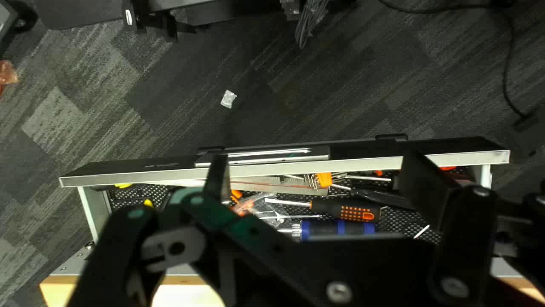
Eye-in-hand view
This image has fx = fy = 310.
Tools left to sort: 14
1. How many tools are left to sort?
There are 14 tools left to sort.
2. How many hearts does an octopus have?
Three hearts
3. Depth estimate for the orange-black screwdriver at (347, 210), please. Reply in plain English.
The orange-black screwdriver at (347, 210) lies at roughly 49.2 cm from the camera.
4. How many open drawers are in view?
One drawer
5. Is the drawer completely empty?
No, it isn't
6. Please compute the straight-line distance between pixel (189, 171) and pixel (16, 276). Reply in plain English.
The distance from pixel (189, 171) to pixel (16, 276) is 203.0 cm.
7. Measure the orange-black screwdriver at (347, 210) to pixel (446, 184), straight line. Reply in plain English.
The orange-black screwdriver at (347, 210) and pixel (446, 184) sit about 37.4 cm from each other.
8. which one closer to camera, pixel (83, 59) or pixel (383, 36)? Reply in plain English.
In this photo, of pixel (83, 59) and pixel (383, 36), the one closer to the camera is pixel (383, 36).
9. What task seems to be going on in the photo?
A gripper seems to be reaching toward an open drawer of hand tools.
